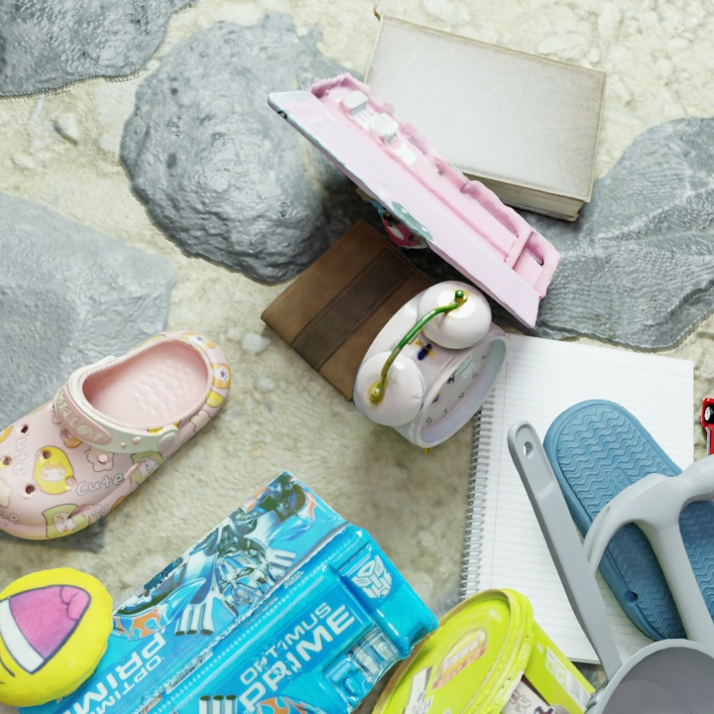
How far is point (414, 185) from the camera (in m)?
0.649
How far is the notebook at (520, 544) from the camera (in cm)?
69.9
